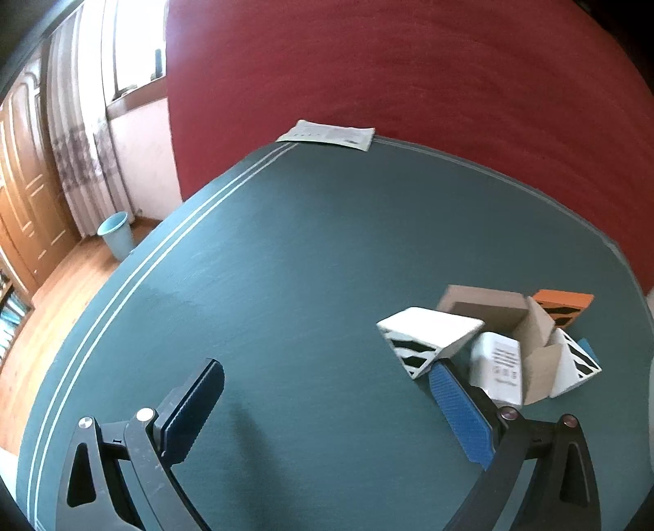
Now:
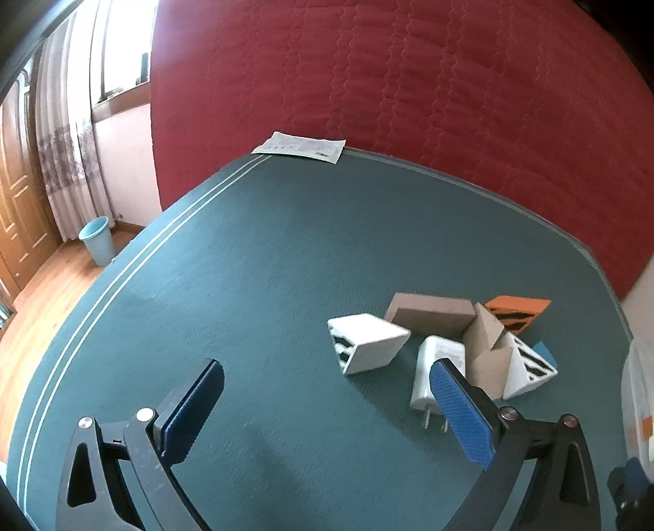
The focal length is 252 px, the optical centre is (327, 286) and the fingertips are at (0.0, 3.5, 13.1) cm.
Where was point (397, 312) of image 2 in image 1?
[454, 305]
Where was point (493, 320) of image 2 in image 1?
[544, 315]
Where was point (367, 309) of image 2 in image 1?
[415, 303]
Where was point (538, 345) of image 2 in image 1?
[582, 342]
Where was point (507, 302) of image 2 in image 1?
[552, 296]
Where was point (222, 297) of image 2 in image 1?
[251, 291]
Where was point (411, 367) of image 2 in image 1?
[464, 365]
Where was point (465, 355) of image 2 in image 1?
[520, 352]
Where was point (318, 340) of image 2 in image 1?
[363, 337]
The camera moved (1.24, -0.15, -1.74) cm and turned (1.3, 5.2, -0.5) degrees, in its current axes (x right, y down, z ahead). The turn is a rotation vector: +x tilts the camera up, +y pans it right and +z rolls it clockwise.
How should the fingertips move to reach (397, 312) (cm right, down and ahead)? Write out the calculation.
Same point in image 1: (454, 305)
Lens distortion: too large to triangulate
Estimated depth ≈ 15.4 cm
Right of the camera = (x - centre x) · depth / focal length = (397 - 327) · 15.4 / 252 = 4.3 cm
Down from the camera = (y - centre y) · depth / focal length = (312 - 286) · 15.4 / 252 = 1.6 cm
Offset = (right, down, depth) - fingertips = (4.3, 1.6, 15.4) - (0.0, 3.5, 13.1) = (4.3, -1.9, 2.3) cm
Between the fingers? no
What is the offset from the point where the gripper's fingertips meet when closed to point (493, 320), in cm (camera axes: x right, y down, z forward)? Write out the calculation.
Same point in image 1: (544, 315)
Lens distortion: too large to triangulate
Estimated depth ≈ 14.5 cm
Right of the camera ≈ 11.4 cm
Down from the camera ≈ 2.3 cm
Offset = (right, down, depth) - fingertips = (11.4, 2.3, 14.5) - (0.0, 3.5, 13.1) = (11.4, -1.2, 1.4) cm
Between the fingers? no
